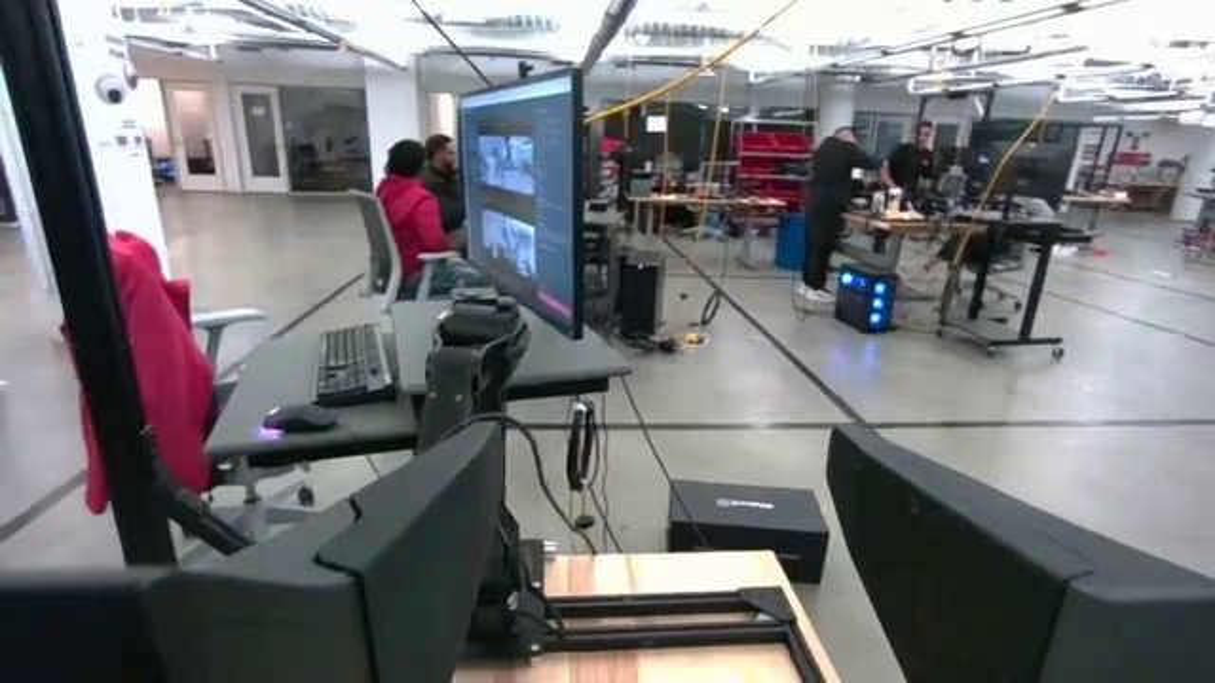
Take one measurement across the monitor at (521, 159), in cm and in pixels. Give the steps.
Real span ≈ 41.4 cm
Endpoints: (521, 82), (521, 302)
Span in the image = 302 - 82 = 220 px
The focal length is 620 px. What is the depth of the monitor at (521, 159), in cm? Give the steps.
Depth = focal length × real span / span in the image = 620 × 41.4 / 220 = 116.7 cm
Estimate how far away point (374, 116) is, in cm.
531.0
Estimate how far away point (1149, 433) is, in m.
3.427
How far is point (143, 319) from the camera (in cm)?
150.5
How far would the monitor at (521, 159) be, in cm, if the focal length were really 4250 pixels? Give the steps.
Depth = focal length × real span / span in the image = 4250 × 41.4 / 220 = 799.8 cm
